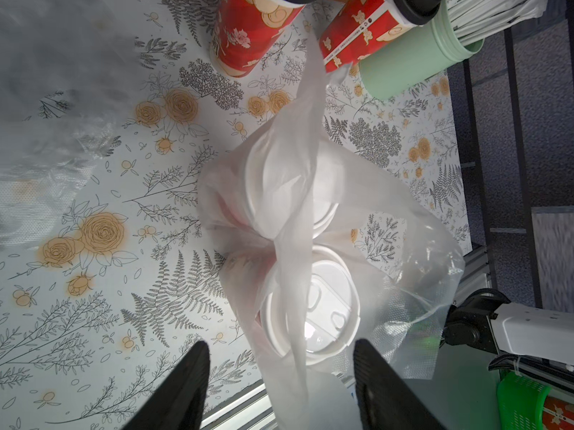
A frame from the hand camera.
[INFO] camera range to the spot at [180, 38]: 0.308 meters
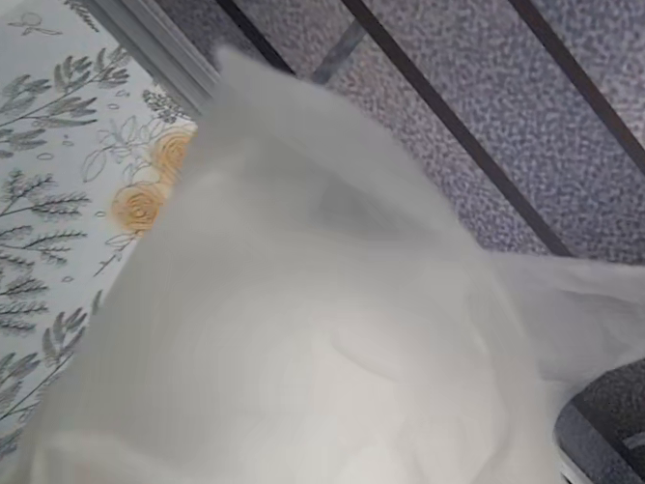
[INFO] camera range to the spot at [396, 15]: 0.413 meters
